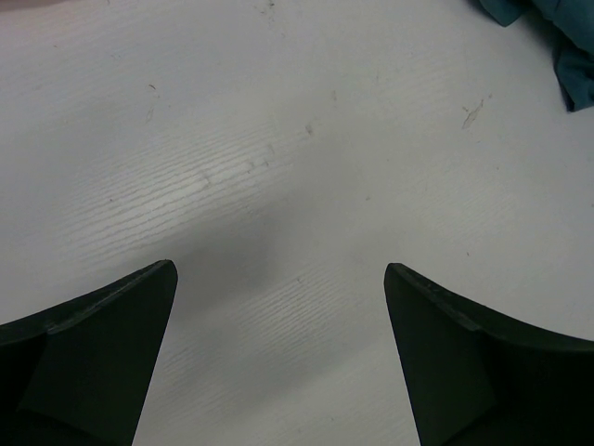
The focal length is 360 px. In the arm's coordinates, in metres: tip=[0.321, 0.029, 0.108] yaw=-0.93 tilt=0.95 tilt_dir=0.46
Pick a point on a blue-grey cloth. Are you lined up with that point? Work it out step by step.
Blue-grey cloth: pixel (566, 38)
Spot straight below the gripper: (251, 260)
Offset right in the picture ≈ 0.253 m
Offset up in the picture ≈ 0.179 m
Picture right, in the arm's axes = (cos(yaw), sin(yaw)) = (cos(-0.93), sin(-0.93)) = (0.598, -0.802)
Picture up, in the arm's axes = (-sin(yaw), cos(yaw)) = (0.802, 0.598)
Move = offset right * picture right + offset up * picture up = 0.253 * (0.598, -0.802) + 0.179 * (0.802, 0.598) = (0.295, -0.096) m
Goal = tip + move = (0.321, 0.029) + (0.295, -0.096) = (0.616, -0.067) m
Length of the move = sqrt(0.295^2 + (-0.096)^2) = 0.310 m
Lined up (within 0.02 m)? 0.310 >= 0.02, so no
